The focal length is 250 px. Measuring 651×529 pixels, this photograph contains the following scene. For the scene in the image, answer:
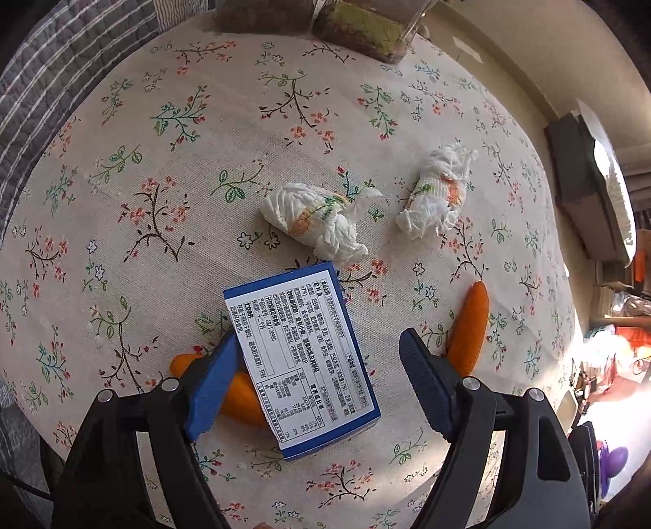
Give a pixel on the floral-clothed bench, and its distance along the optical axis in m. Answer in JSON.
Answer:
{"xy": [163, 163], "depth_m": 0.123}

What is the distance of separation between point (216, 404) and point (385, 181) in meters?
0.158

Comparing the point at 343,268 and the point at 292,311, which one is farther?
the point at 343,268

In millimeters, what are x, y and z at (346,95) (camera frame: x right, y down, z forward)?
(19, -131, 156)

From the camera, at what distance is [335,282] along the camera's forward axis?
12.6 centimetres

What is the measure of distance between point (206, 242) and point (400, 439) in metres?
0.184

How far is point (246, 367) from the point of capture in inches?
4.33

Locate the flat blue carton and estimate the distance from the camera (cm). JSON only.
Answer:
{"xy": [301, 358], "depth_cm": 11.4}

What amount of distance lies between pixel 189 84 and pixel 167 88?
1.9 centimetres

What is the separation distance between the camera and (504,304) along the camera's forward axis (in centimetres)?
17.8

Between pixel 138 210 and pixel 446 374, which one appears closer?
pixel 446 374

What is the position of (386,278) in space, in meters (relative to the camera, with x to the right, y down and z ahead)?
(0.041, 0.006, 0.151)

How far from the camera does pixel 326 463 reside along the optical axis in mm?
130

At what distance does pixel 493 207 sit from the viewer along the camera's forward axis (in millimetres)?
183

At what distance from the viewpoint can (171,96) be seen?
12.5cm

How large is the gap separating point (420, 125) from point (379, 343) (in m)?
0.171

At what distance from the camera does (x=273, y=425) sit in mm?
101

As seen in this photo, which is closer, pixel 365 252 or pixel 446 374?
pixel 446 374

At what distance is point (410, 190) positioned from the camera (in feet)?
0.531
